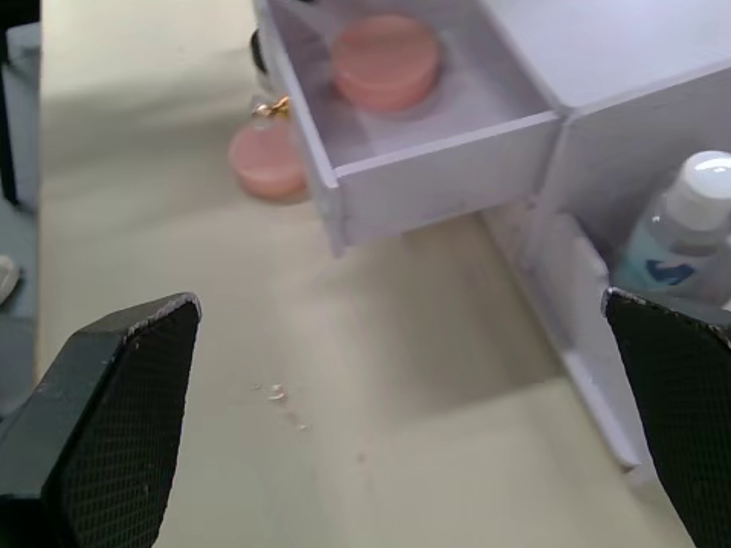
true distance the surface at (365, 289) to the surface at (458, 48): 13.8 centimetres
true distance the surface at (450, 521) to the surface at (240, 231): 19.3 centimetres
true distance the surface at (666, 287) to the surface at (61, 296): 30.6 centimetres
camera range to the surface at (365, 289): 32.8 centimetres
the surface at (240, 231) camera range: 35.0 centimetres
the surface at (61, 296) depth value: 32.9 centimetres
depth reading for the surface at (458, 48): 31.7 centimetres
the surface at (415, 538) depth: 26.2 centimetres
